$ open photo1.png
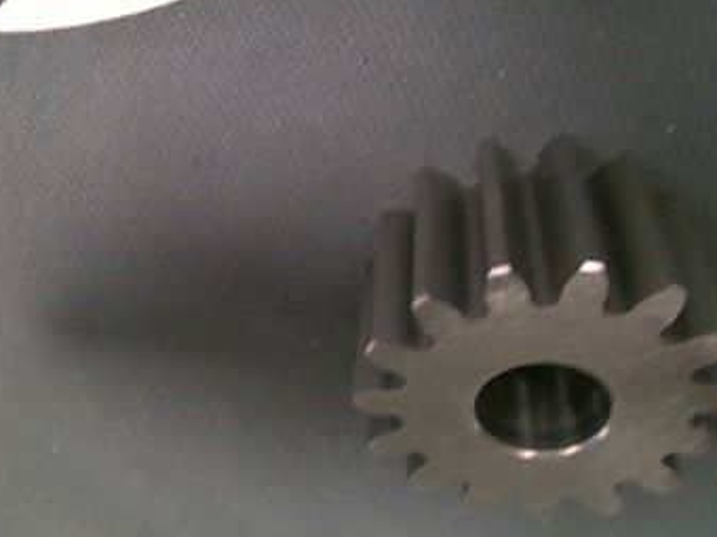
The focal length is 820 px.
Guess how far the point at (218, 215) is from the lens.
110 millimetres
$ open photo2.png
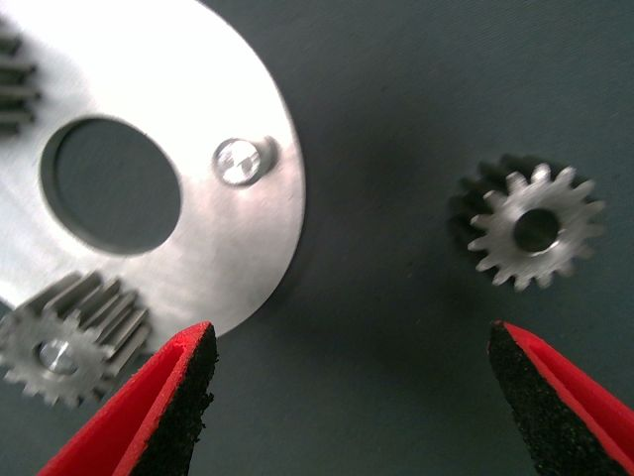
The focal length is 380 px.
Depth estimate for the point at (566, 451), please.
68 millimetres
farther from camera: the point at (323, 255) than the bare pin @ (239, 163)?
yes
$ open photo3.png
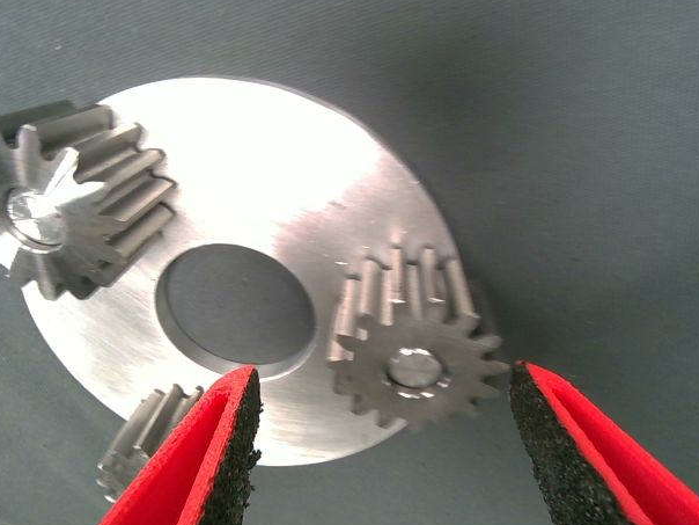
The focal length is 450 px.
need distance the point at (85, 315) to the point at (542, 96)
149 millimetres
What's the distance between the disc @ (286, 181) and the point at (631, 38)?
87 millimetres
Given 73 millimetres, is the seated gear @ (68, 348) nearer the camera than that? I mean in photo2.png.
no
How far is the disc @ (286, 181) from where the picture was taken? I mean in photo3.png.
116 millimetres
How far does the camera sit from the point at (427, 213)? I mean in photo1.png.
97 millimetres
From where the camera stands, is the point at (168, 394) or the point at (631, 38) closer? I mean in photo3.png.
the point at (631, 38)
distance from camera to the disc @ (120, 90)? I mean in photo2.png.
125 millimetres
